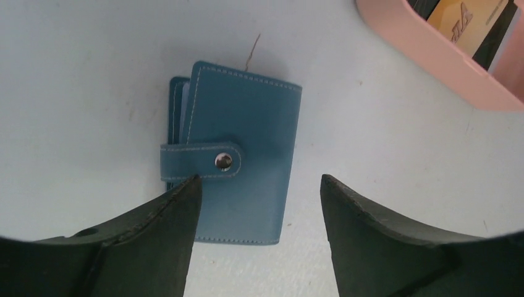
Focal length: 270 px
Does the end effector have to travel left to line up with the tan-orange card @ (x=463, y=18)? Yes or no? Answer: No
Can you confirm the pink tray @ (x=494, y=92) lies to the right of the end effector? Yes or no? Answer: Yes
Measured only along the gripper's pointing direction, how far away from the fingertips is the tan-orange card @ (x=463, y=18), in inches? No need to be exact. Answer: Roughly 5 inches
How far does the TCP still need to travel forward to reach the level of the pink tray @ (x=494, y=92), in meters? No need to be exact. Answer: Roughly 0.07 meters
